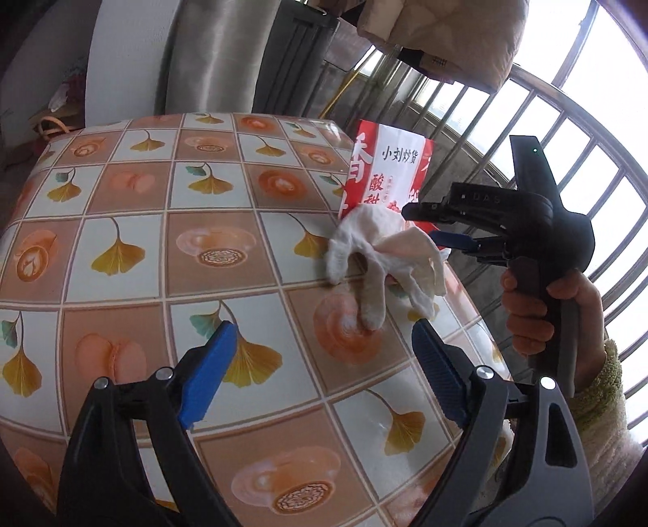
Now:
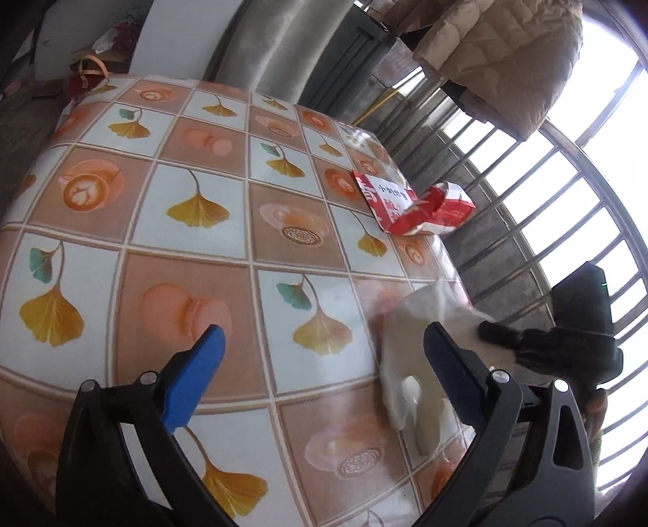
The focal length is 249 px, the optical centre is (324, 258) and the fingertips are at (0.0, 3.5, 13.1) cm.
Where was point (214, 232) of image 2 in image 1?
[131, 275]
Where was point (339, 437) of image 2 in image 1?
[270, 472]
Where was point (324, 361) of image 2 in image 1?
[245, 393]
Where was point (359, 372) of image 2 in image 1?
[294, 400]
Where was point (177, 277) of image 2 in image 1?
[100, 327]
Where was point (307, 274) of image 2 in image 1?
[225, 299]
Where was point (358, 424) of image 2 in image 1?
[294, 457]
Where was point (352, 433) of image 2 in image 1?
[287, 467]
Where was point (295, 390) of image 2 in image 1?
[214, 426]
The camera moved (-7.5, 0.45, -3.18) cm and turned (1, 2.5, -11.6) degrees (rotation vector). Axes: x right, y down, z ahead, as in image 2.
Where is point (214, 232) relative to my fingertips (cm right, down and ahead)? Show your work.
Match in image 1: (131, 275)
Lens distortion: too large to triangulate
Estimated depth ≈ 17.7 cm
Right of the camera ≈ -8.4 cm
Down from the camera ≈ -2.1 cm
Offset = (right, down, depth) - fingertips = (-8.4, -2.1, 17.7) - (0.0, 3.5, 13.1) = (-8.4, -5.6, 4.6) cm
Between the fingers? no
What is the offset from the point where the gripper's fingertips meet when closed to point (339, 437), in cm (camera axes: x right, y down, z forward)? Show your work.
Match in image 1: (270, 472)
Lens distortion: too large to triangulate
Estimated depth ≈ 13.7 cm
Right of the camera ≈ 1.0 cm
Down from the camera ≈ 12.1 cm
Offset = (right, down, depth) - fingertips = (1.0, 12.1, 13.7) - (0.0, 3.5, 13.1) = (1.0, 8.6, 0.6) cm
Between the fingers? no
